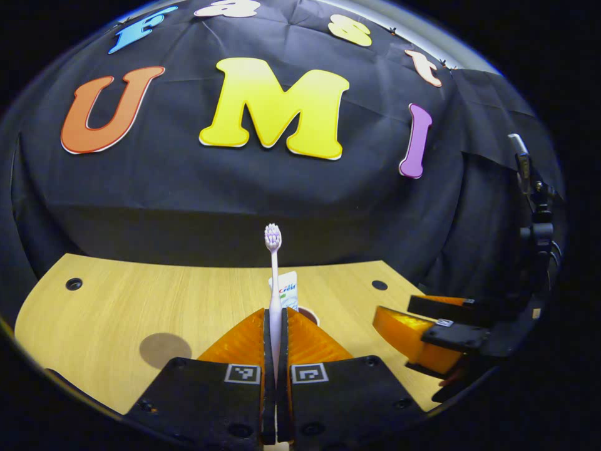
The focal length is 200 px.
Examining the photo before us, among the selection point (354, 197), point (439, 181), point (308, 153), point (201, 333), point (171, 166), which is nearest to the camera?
point (201, 333)

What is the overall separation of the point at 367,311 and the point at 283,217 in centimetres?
38.0

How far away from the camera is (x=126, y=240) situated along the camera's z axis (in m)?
0.392

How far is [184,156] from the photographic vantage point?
387 mm

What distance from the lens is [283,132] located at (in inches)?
17.76

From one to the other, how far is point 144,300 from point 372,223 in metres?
0.727

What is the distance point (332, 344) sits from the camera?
0.089 meters

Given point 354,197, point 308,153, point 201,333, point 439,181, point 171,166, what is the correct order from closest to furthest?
point 201,333, point 171,166, point 308,153, point 354,197, point 439,181

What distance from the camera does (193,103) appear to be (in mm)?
345

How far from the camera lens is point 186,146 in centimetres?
38.1

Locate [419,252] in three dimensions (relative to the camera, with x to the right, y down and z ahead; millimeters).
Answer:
(527, 127, 767)

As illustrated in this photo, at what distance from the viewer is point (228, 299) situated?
42.9 centimetres

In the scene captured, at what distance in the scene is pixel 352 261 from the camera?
718 millimetres

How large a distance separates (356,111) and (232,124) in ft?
1.139

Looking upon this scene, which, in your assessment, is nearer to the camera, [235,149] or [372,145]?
[235,149]

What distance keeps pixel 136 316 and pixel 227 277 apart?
28.4 centimetres

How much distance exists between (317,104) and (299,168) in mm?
209

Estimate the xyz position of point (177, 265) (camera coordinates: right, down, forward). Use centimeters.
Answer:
(-35.3, 13.1, 49.0)

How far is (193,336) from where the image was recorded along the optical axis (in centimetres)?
28.5

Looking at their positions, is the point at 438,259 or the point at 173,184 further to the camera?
the point at 438,259

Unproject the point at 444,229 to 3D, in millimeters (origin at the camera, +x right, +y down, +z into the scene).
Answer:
(632, 15, 708)

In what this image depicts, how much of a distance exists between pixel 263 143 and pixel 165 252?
420 millimetres

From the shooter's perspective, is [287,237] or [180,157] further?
[287,237]
